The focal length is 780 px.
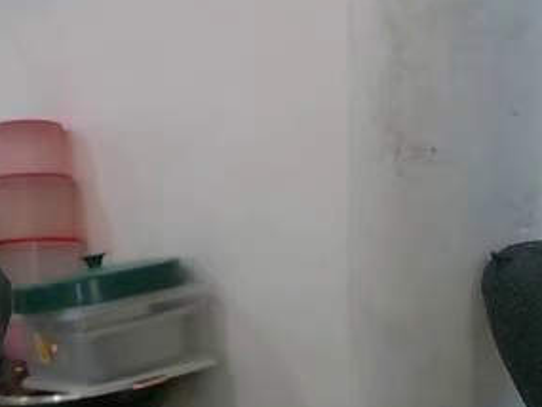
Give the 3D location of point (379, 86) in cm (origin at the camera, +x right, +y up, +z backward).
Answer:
(1.4, 1.5, -10.3)

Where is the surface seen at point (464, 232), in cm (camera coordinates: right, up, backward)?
(2.4, -0.4, -10.0)

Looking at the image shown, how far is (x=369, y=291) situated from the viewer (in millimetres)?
106

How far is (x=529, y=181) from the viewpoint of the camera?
0.101 metres

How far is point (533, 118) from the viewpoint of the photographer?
0.330 ft

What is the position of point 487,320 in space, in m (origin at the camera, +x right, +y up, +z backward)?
(0.027, -0.015, -0.101)

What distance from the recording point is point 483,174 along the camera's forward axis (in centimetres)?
9.9

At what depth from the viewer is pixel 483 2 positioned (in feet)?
0.315

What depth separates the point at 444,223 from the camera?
3.94 inches

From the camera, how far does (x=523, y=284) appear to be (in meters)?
0.093

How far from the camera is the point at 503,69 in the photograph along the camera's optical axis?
0.320 ft

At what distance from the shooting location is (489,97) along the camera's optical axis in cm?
9.8
